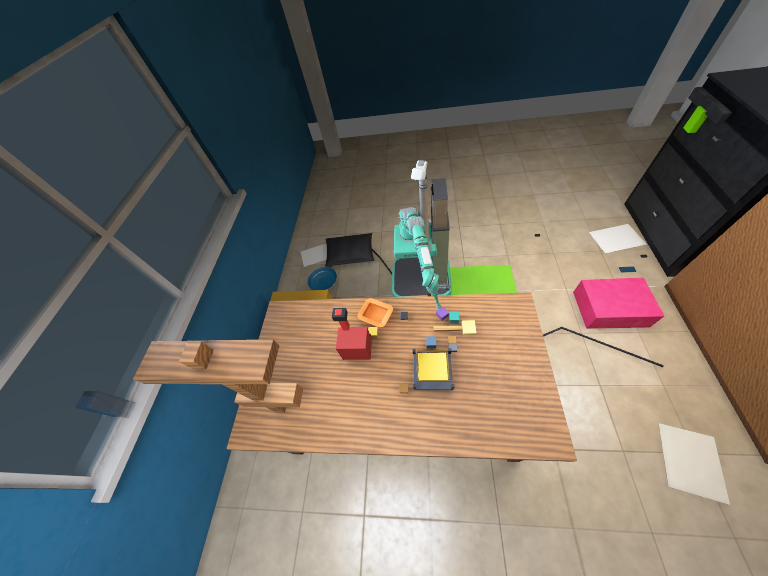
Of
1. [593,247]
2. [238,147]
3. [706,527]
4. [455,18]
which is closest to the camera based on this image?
[706,527]

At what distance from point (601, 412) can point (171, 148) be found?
355.6cm

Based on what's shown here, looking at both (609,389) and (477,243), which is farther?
(477,243)

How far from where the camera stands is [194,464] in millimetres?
2057

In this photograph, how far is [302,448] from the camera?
1.665 m

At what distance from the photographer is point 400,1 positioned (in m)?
3.932

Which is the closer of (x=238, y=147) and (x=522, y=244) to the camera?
(x=238, y=147)

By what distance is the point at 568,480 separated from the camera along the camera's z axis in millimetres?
2060

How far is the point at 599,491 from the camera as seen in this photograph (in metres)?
2.006

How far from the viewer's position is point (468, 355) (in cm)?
183.5

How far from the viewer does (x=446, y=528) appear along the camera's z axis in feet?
6.567

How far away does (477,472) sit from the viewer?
2151 mm

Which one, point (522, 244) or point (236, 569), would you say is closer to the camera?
point (236, 569)

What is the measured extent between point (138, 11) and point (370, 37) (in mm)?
3373

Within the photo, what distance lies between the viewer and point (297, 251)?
11.801ft

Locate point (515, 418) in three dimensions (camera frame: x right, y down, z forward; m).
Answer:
(0.699, 0.694, 1.613)

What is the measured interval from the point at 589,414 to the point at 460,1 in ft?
16.246

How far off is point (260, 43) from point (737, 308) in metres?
4.731

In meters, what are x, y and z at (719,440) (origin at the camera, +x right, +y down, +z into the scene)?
(2.297, 1.044, 2.076)

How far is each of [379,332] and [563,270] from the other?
210.1 centimetres

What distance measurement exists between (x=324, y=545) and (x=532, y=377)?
176.9cm

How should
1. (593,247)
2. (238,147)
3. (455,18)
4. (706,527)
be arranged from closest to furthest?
(706,527)
(238,147)
(593,247)
(455,18)

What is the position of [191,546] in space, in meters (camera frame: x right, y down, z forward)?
(-1.273, 1.710, 2.005)
